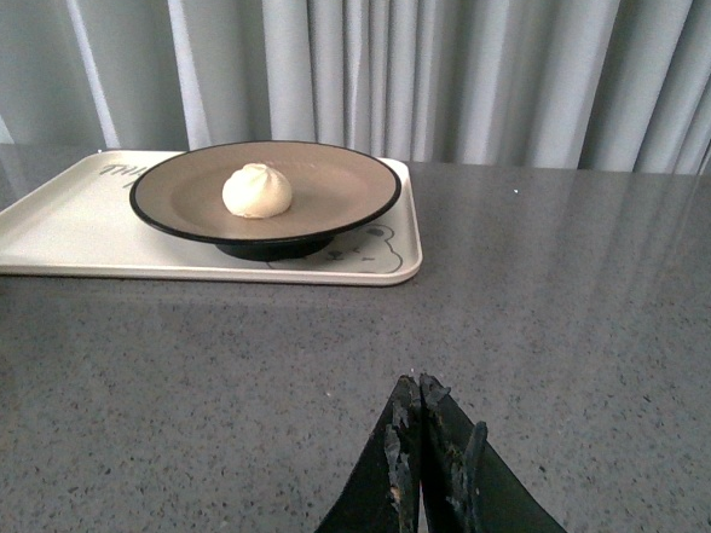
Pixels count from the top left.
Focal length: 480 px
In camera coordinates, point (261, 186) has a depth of 16.0 inches.
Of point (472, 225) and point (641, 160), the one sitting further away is point (641, 160).
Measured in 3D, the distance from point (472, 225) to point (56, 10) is 22.3 inches.
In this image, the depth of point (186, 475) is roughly 8.9 inches.
